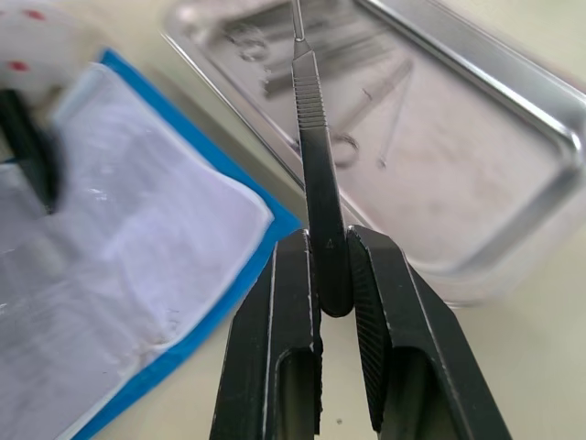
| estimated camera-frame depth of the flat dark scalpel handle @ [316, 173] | 10.1 centimeters |
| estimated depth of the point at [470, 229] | 20.9 centimeters |
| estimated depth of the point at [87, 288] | 17.7 centimeters |
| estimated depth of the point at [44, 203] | 19.4 centimeters |
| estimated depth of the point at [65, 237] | 19.0 centimeters |
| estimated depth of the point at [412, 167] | 23.2 centimeters |
